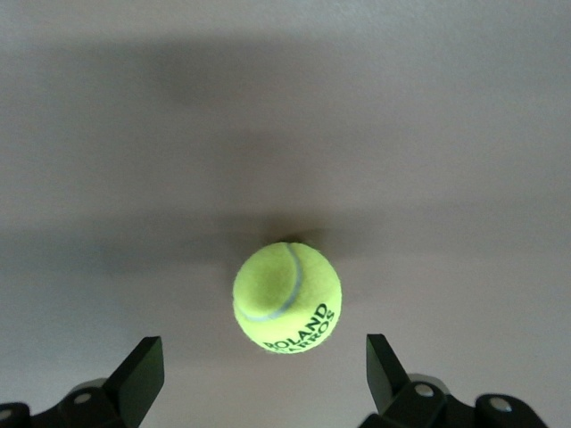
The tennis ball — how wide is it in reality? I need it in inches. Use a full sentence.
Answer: Measured across, the tennis ball comes to 2.5in.
